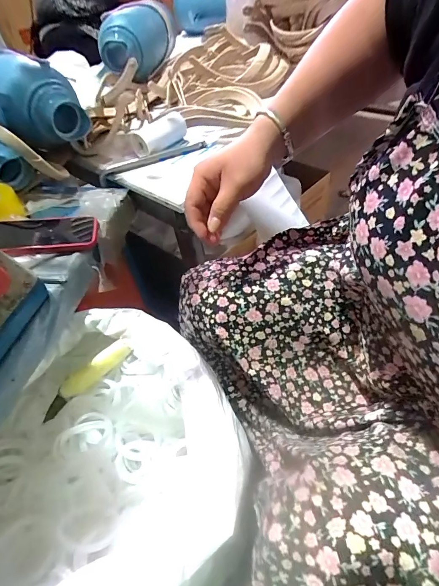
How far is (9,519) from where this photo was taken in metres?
0.423

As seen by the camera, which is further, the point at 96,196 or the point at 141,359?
the point at 96,196

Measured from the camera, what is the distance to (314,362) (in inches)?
17.48

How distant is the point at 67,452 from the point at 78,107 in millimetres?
600

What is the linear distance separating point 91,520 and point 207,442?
0.535 feet

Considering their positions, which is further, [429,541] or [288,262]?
[288,262]

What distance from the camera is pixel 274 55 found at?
76.7cm

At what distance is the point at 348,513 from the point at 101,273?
468 millimetres

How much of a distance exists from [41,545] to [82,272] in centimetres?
35.2

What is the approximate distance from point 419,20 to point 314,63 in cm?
11.7

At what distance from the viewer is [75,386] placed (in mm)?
505

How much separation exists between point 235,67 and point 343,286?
2.309 ft

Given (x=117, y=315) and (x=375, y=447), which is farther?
(x=117, y=315)

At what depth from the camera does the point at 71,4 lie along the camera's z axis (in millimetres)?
1300

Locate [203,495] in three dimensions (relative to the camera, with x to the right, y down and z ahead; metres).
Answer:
(-0.018, 0.220, 0.361)

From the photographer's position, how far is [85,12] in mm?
1278

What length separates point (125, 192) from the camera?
0.637 meters

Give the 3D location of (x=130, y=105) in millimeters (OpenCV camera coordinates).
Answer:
(-218, -462, 817)

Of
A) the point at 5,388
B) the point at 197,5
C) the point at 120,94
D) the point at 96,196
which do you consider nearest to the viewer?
the point at 5,388

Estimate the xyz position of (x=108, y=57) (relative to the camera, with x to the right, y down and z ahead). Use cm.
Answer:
(-26.6, -56.6, 79.8)

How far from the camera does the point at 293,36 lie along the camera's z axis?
2.428ft

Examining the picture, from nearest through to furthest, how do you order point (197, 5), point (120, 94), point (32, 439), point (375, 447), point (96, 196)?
1. point (375, 447)
2. point (32, 439)
3. point (96, 196)
4. point (120, 94)
5. point (197, 5)

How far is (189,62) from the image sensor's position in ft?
2.820
